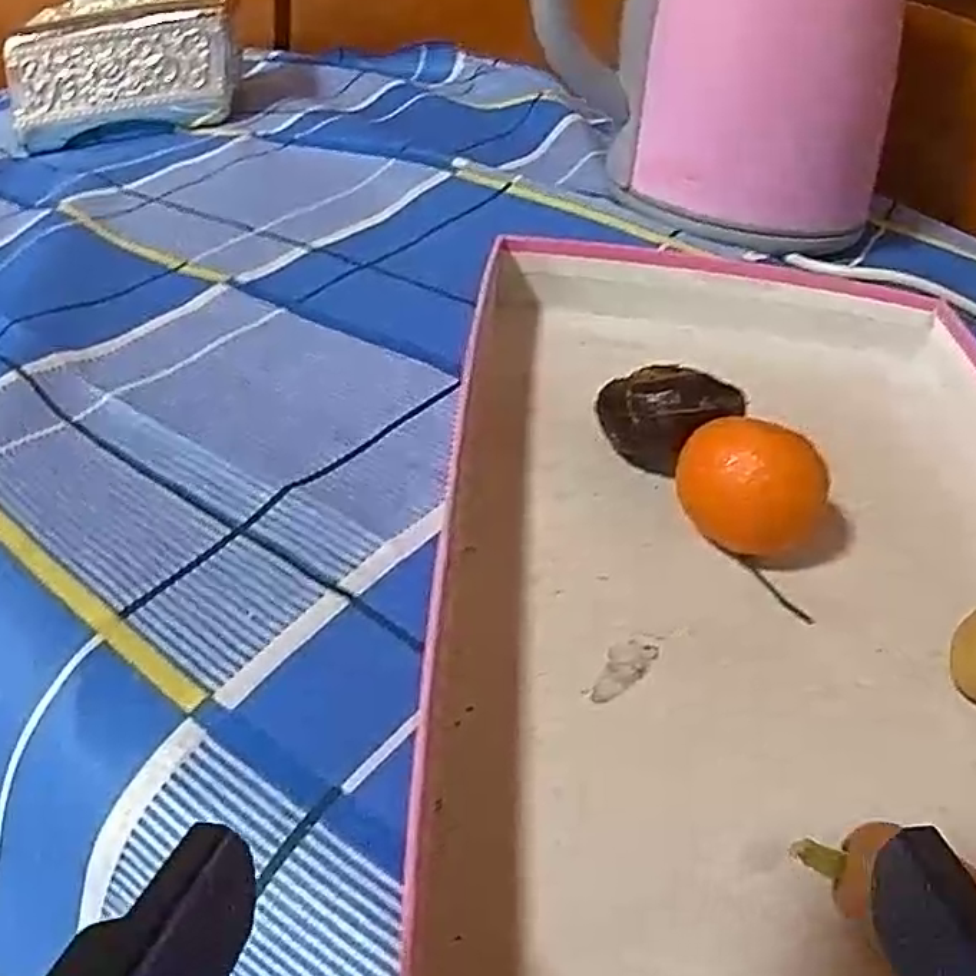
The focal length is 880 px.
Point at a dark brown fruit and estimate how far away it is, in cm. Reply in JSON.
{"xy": [651, 407], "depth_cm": 24.4}
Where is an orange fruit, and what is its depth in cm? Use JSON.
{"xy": [754, 485], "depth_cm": 21.6}
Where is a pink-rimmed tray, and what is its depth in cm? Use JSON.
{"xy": [619, 950], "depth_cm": 15.6}
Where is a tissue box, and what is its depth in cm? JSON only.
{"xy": [149, 58], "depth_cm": 47.3}
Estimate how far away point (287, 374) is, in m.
0.29
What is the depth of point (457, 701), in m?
0.19
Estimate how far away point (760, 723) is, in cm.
19.9
